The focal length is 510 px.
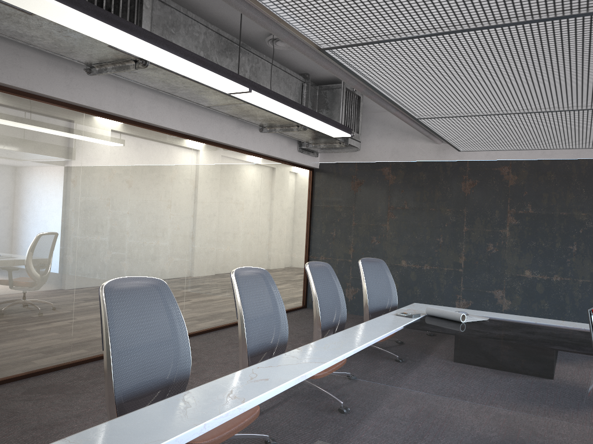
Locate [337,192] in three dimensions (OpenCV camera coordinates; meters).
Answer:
(0.69, -0.50, 8.72)

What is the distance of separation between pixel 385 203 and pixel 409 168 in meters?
0.67

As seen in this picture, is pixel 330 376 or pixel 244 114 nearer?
pixel 330 376

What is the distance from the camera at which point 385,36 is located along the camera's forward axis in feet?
7.51

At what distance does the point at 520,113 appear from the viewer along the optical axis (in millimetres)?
3539

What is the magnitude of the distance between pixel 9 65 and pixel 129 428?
3.51m

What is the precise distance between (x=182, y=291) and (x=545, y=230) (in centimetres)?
500

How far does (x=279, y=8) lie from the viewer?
2061 mm

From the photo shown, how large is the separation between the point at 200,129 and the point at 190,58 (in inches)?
111

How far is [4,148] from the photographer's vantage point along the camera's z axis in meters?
4.19

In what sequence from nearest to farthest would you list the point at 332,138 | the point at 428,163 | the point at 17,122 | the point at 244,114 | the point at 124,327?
the point at 124,327
the point at 17,122
the point at 244,114
the point at 332,138
the point at 428,163

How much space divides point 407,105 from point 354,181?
5023mm

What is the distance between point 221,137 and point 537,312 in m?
4.96

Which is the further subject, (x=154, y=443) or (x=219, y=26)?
(x=219, y=26)

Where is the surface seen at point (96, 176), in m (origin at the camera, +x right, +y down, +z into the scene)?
(-1.94, -0.45, 5.00)

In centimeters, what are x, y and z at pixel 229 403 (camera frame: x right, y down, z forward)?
(-26, 70, 197)

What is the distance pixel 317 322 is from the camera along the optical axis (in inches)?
147

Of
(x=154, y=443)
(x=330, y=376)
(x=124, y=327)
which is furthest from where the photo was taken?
(x=330, y=376)

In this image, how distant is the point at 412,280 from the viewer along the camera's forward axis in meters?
8.06

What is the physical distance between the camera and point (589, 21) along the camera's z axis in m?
2.04

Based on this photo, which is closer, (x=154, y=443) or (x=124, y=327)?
(x=154, y=443)

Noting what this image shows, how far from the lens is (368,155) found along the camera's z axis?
8.47 metres

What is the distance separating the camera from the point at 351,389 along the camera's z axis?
87.4 inches
